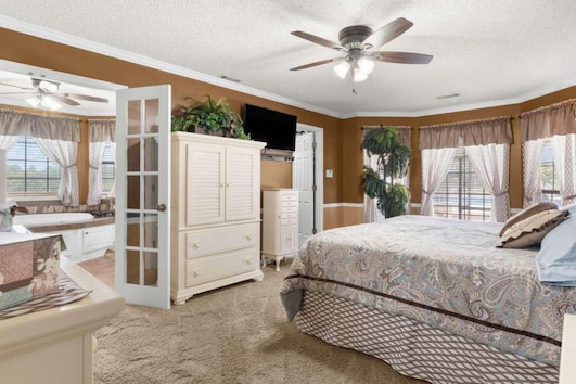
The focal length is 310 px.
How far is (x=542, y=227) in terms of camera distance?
5.91ft

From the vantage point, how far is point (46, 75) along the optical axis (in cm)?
282

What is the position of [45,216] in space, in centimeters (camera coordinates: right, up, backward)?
(-416, -41, -569)

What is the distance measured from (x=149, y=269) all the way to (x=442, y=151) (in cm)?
467

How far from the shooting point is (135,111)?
10.1 ft

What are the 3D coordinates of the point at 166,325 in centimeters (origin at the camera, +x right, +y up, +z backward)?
(-98, -109, -267)

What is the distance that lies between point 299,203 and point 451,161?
8.88 feet

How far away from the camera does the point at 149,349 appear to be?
230cm

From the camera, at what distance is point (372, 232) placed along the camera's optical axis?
2487 millimetres

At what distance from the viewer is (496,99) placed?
14.9 feet

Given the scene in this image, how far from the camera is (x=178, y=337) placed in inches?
97.1

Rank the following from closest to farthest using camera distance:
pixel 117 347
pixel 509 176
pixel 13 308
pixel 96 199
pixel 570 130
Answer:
pixel 13 308 < pixel 117 347 < pixel 570 130 < pixel 509 176 < pixel 96 199

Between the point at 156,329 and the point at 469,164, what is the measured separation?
4945 mm

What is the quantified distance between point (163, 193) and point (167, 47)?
1.41m

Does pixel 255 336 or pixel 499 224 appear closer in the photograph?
pixel 255 336

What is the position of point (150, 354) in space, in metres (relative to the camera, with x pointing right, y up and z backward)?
(-0.93, -1.10, -2.25)

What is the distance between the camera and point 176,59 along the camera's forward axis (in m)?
3.35

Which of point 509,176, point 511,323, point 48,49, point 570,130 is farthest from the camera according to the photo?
point 509,176

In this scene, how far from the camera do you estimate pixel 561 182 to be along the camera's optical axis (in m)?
3.83

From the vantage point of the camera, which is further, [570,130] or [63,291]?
[570,130]

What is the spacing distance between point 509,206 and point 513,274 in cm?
376

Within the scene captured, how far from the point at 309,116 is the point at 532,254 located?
4.00m

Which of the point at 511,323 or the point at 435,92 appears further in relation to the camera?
the point at 435,92
